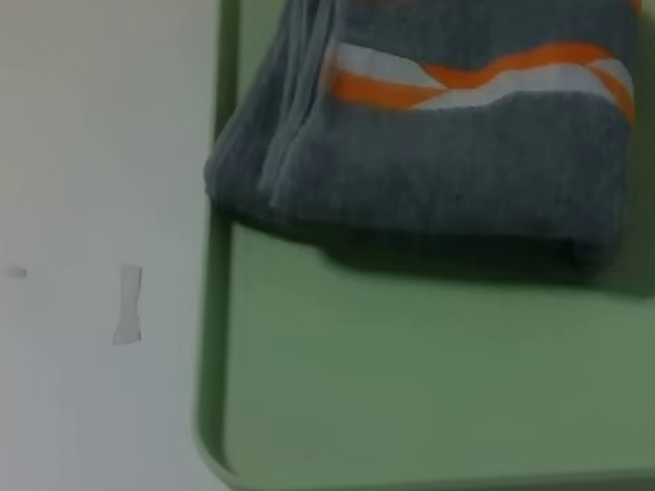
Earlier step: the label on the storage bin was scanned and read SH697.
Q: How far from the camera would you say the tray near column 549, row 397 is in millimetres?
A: 439
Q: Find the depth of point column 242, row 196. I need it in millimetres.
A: 493
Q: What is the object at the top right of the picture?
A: It is a folded grey cloth with orange and white stripes, probably a towel.
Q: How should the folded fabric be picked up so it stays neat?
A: Grip all the layers together gently.
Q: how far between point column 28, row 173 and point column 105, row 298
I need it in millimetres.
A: 84
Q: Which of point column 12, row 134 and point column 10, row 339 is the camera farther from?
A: point column 12, row 134
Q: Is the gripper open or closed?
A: Can't tell; the gripper isn't in view.
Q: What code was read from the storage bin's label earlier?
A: The label on the storage bin read SH697.
